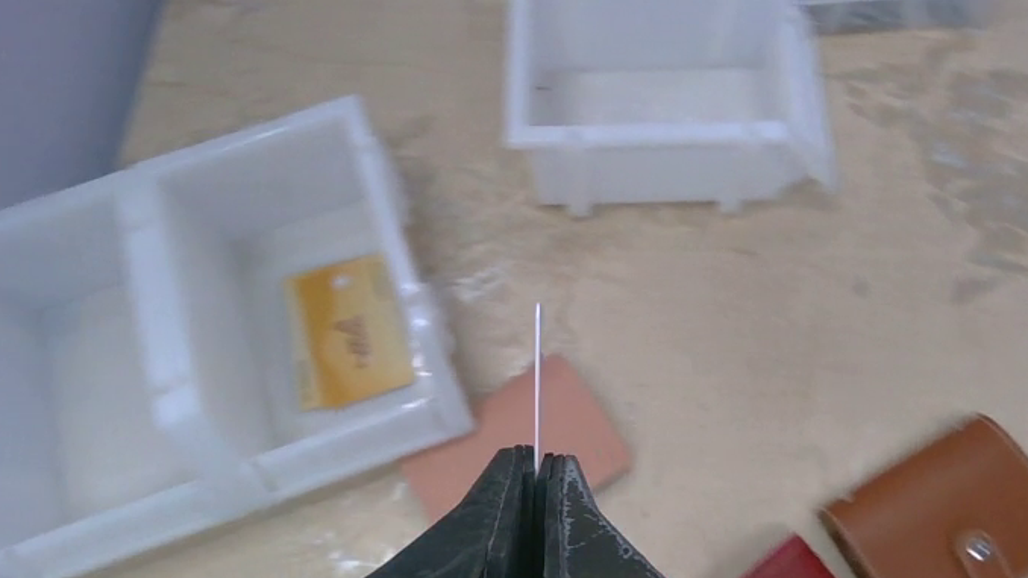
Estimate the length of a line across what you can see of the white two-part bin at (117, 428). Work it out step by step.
Actual size ≈ 18.5 cm
Edges: (103, 179), (216, 523)
Size in the image = √((216 - 103)² + (523 - 179)²) = 362 px
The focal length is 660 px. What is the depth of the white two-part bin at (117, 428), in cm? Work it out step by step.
Distance = focal length · actual size / size in the image = 660 · 18.5 / 362 = 33.7 cm
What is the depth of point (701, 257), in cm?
39.4
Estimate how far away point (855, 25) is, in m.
0.433
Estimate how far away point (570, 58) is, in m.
0.412
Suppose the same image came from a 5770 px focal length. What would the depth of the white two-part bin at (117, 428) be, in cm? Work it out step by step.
Distance = focal length · actual size / size in the image = 5770 · 18.5 / 362 = 294.9 cm
